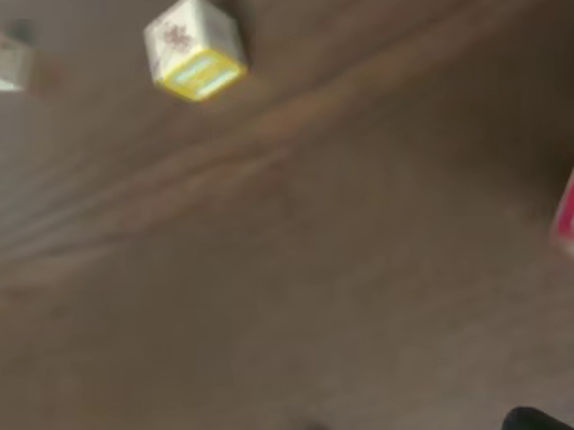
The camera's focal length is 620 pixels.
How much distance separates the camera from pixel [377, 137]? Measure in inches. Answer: 9.5 in
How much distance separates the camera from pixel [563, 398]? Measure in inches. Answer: 7.6 in
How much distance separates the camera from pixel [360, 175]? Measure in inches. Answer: 9.6 in
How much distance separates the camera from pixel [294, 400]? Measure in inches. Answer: 9.4 in
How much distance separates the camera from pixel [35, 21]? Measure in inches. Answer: 15.5 in
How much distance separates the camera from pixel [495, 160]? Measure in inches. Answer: 8.6 in
